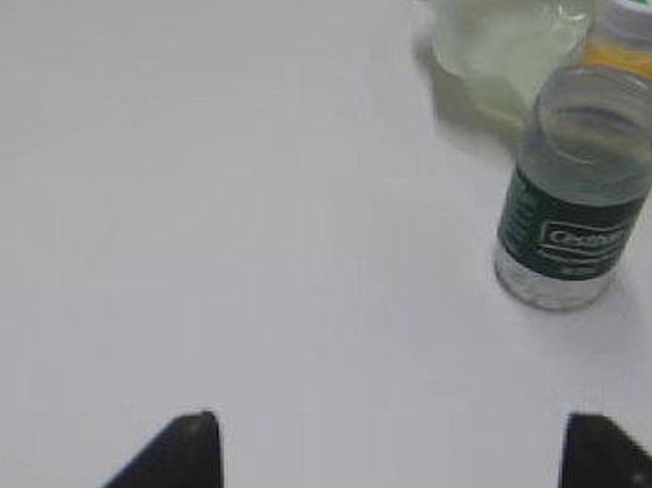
- Quick one: the spot at pixel x=404, y=402 or the plate at x=482, y=2, which is farther out from the camera?
[A] the plate at x=482, y=2
[B] the spot at pixel x=404, y=402
- [A]
- Quick one: the spot at pixel x=41, y=2 or the spot at pixel x=445, y=358, which is farther out from the camera?
[A] the spot at pixel x=445, y=358
[B] the spot at pixel x=41, y=2
- [B]
- Quick one: the spot at pixel x=340, y=103 or the spot at pixel x=533, y=250, which is farther out from the camera?
[A] the spot at pixel x=533, y=250
[B] the spot at pixel x=340, y=103
- [B]
